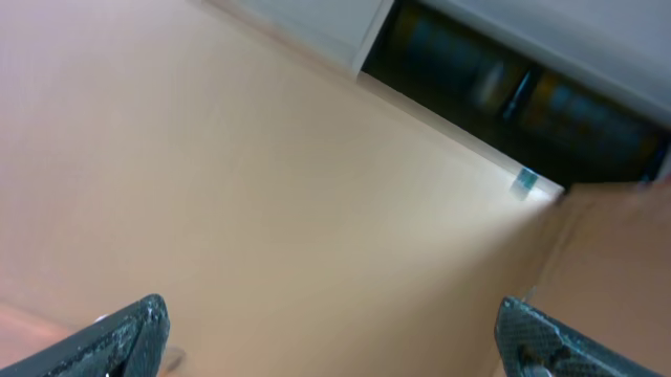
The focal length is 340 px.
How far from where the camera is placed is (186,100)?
73.6cm

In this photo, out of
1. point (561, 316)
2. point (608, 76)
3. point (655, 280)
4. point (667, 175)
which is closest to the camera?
point (655, 280)

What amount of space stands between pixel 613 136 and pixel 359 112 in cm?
280.5

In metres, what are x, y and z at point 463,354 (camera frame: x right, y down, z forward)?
(0.309, 0.392, 0.793)

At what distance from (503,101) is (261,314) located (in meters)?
2.473

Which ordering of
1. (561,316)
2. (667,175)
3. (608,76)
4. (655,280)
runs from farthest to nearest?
1. (667,175)
2. (608,76)
3. (561,316)
4. (655,280)

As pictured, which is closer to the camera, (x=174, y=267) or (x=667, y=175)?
(x=174, y=267)

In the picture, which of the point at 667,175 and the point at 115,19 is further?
the point at 667,175

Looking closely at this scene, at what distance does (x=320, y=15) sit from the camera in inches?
95.90

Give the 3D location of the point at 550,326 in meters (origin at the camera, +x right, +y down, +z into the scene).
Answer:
(0.048, 0.030, 0.074)

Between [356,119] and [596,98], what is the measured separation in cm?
272.9

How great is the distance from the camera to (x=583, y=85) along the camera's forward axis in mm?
2481

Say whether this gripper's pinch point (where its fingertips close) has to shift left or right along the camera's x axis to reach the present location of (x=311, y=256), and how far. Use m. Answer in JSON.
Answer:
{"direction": "left", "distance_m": 0.045}

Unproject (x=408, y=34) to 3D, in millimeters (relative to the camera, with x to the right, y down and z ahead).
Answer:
(555, -1120, 2465)

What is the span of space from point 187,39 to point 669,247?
1.008 meters

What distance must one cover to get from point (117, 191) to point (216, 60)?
353 mm

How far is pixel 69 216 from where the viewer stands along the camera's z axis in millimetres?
714

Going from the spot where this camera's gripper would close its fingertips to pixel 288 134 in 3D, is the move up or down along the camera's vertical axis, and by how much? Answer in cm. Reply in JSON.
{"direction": "up", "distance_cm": 15.3}

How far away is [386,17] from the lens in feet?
8.037

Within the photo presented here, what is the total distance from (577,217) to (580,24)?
1915mm

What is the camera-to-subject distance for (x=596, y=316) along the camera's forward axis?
0.641m

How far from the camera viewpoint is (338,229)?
0.768 m

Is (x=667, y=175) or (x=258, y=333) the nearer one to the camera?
(x=258, y=333)

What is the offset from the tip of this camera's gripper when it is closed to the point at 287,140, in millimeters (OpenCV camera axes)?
(-98, -139, 663)

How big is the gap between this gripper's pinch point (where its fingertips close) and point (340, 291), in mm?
703

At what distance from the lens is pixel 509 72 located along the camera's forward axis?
253.1cm

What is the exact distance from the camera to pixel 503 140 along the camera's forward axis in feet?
8.315
